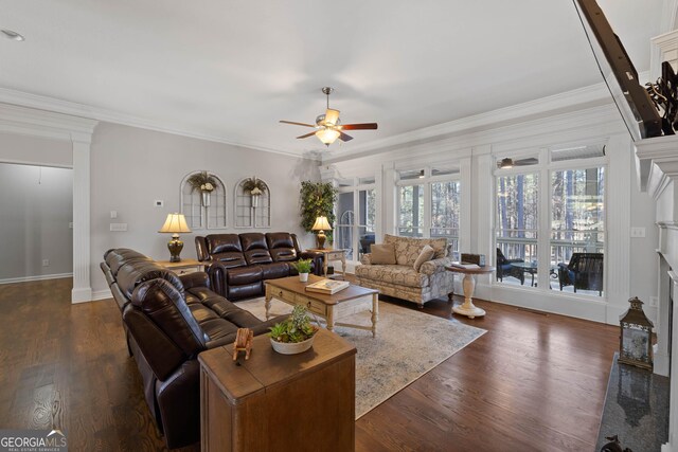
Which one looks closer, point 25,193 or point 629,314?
point 629,314

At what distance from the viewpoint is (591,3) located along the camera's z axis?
3.43ft

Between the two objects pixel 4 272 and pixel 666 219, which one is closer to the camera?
pixel 666 219

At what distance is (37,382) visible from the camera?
2291 millimetres

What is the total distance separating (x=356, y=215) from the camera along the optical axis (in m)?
6.93

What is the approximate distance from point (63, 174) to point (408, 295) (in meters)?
7.79

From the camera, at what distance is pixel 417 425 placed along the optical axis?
1855 mm

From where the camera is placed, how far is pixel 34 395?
6.97 feet

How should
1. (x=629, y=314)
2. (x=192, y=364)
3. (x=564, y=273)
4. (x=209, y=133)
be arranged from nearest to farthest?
1. (x=192, y=364)
2. (x=629, y=314)
3. (x=564, y=273)
4. (x=209, y=133)

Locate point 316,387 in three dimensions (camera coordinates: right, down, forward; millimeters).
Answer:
(-98, 700, 1259)

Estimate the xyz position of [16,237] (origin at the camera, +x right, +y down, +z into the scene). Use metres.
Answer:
(-6.56, 0.24, 5.93)

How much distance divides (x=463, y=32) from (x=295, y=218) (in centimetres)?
512

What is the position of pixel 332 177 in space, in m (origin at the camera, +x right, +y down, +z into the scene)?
(-0.17, -1.21, 7.22)

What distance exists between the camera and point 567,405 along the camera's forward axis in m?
2.03

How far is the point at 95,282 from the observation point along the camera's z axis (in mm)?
4555

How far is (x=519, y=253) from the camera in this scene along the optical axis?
4516mm

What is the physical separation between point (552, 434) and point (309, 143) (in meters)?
5.72

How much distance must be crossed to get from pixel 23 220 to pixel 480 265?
873cm

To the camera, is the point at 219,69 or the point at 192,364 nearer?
the point at 192,364

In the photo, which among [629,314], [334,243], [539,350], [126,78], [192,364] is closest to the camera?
[192,364]

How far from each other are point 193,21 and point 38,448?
3099 millimetres

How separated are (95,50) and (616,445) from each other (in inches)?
183

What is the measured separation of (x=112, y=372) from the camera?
245 centimetres
